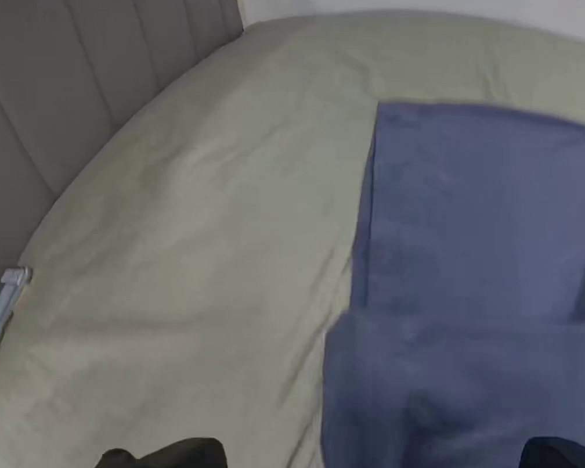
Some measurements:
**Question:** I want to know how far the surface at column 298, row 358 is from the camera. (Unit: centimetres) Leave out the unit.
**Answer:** 16.8

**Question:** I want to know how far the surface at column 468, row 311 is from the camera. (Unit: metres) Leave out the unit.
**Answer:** 0.162

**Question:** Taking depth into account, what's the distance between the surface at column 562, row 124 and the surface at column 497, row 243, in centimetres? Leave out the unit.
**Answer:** 22.9

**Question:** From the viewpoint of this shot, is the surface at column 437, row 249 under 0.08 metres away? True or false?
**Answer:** false

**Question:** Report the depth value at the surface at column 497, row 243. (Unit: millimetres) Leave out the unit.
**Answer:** 188

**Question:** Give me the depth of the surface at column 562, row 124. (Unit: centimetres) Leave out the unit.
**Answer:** 27.6

